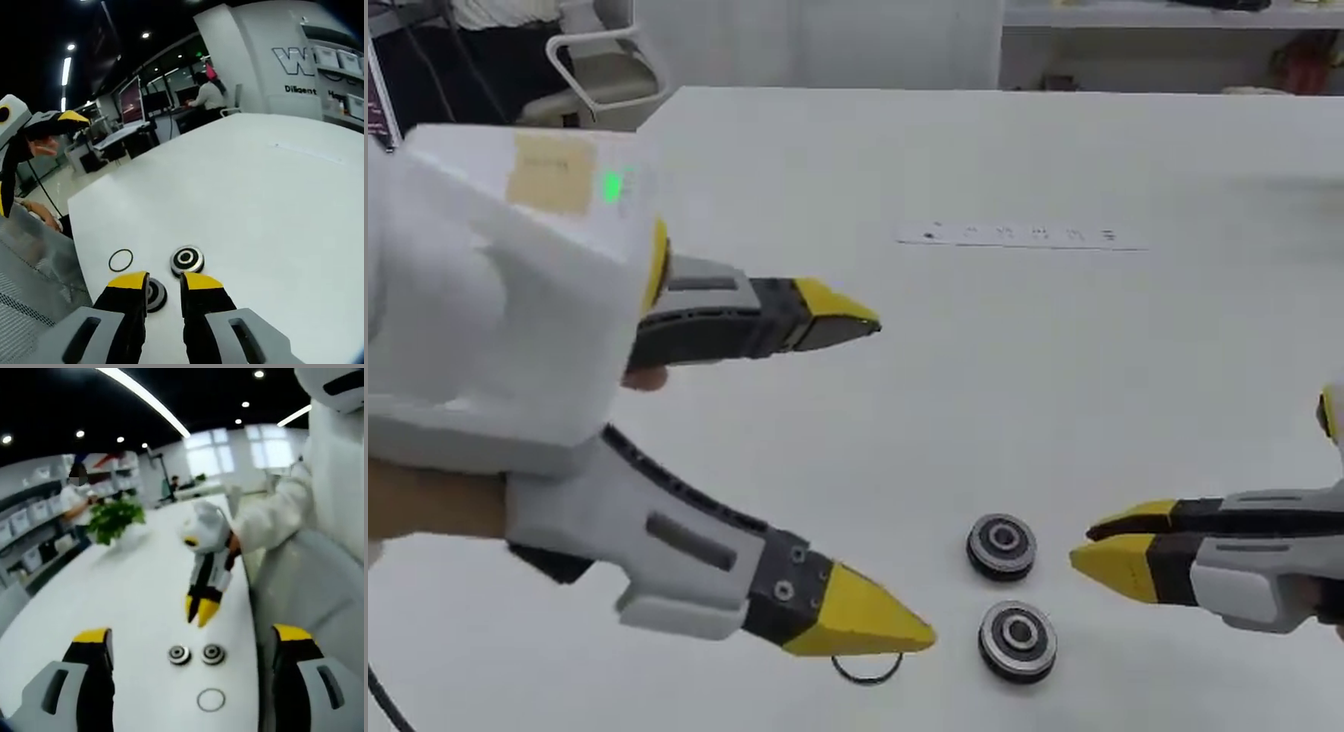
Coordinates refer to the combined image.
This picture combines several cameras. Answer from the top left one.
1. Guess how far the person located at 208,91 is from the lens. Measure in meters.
1.895 m from the camera.
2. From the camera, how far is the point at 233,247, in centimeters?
The camera is 19.4 cm from the point at 233,247.
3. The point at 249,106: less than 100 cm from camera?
nope
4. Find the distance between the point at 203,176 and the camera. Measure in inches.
The depth is 14.7 in.
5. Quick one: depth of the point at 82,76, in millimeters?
Depth: 2907 mm.
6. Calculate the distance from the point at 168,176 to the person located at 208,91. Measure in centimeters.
Around 194.6 cm.
